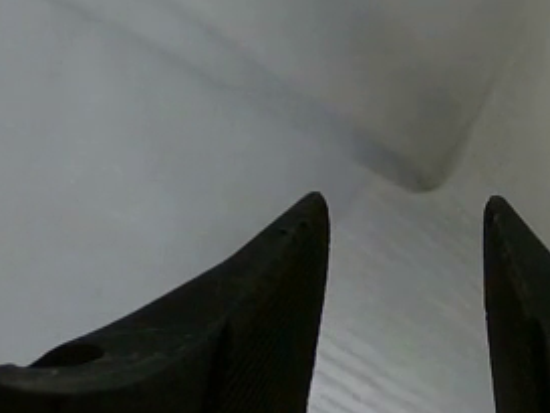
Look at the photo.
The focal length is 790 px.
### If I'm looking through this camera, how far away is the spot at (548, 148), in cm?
I'd estimate 18.7 cm.

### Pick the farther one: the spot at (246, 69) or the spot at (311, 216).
My answer is the spot at (246, 69).

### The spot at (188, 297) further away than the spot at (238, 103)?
no

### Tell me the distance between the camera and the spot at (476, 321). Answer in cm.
Around 20.5 cm.

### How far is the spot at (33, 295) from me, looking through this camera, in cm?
It's about 19.7 cm away.

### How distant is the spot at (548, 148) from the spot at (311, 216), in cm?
Approximately 8.1 cm.

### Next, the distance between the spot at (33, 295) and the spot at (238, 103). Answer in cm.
Best guess: 6.4 cm.

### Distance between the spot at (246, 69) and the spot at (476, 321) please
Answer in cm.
8.8 cm

